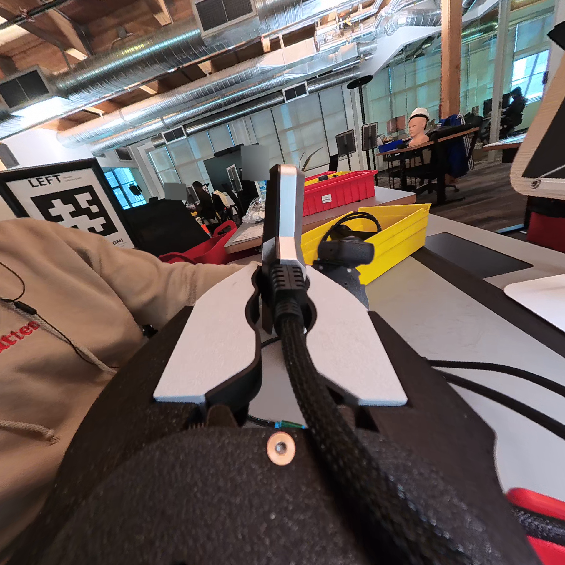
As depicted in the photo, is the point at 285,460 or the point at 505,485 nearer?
the point at 285,460

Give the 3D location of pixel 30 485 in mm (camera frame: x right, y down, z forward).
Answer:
(-264, 212, 248)

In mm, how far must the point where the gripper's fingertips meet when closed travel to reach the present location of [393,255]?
465

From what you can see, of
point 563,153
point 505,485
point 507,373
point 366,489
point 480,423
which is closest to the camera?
point 366,489

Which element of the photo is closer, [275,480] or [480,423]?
[275,480]

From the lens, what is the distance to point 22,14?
218.1 cm

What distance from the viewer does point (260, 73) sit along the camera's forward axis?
4810 mm

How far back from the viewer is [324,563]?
0.04 meters

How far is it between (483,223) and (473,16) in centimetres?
465.6

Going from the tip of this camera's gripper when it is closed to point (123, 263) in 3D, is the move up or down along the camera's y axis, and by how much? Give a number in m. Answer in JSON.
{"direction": "up", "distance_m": 0.028}

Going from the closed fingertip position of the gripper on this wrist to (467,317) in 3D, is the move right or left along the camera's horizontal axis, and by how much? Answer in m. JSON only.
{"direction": "right", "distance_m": 0.276}

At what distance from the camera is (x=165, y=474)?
0.04 m

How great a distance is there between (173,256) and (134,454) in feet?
3.33

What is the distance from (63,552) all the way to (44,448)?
36.4 cm

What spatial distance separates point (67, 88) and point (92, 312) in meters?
4.38

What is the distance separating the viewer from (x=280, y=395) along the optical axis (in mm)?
321

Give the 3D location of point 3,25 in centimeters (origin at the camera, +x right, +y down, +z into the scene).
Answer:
(-262.5, -241.8, 222.7)

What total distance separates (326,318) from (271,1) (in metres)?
4.13

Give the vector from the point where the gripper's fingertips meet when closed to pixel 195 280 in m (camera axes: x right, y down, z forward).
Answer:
(-0.179, 0.005, 0.349)

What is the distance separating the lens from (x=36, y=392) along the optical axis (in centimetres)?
28.2

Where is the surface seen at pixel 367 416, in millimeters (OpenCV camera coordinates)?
(22, 35, 61)

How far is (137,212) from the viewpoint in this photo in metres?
1.19

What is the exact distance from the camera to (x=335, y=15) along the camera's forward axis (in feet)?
13.30

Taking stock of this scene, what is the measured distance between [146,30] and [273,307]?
5.17 meters

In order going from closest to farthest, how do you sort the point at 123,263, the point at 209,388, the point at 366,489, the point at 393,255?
the point at 366,489 → the point at 209,388 → the point at 123,263 → the point at 393,255

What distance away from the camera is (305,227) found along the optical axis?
35.73 inches

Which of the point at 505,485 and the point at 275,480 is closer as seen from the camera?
the point at 275,480
